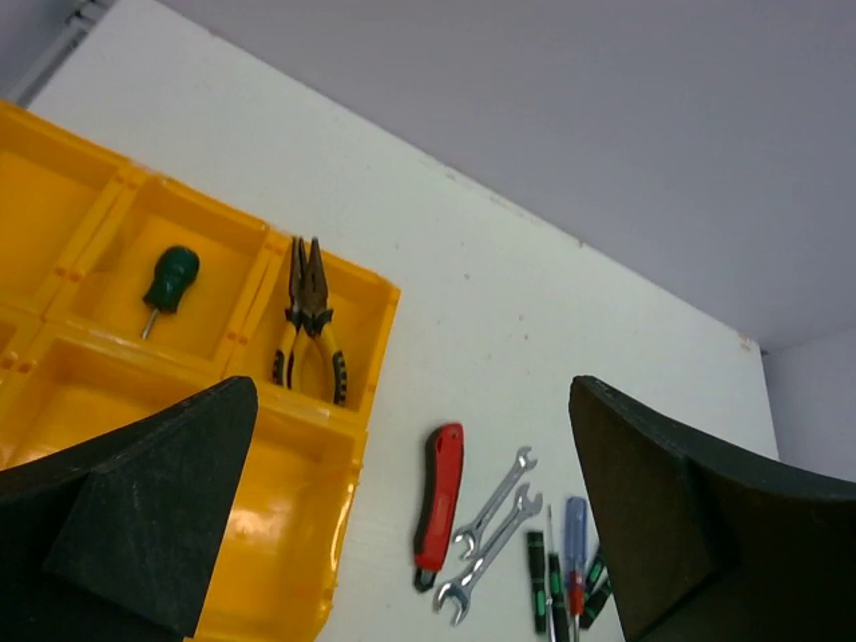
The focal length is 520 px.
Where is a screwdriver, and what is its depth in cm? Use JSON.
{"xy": [177, 268], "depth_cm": 44.8}
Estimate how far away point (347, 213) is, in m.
0.591
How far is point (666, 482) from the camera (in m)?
0.088
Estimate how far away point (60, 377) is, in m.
0.382
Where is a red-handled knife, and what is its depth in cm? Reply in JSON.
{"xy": [444, 447], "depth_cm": 51.7}
